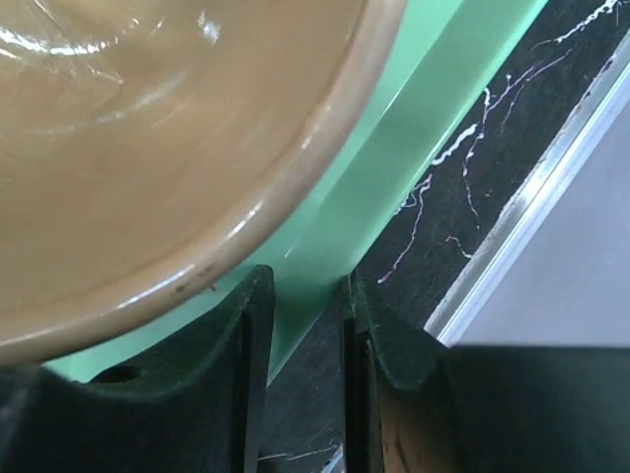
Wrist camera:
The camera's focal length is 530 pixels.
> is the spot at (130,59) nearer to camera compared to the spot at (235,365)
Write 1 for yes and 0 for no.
0
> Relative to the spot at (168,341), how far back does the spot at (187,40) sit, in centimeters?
4.7 centimetres
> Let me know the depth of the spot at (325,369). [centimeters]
17.7 centimetres
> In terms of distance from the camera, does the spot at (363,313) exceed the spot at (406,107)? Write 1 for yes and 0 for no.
0
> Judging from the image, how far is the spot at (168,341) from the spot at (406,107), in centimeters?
8.1 centimetres
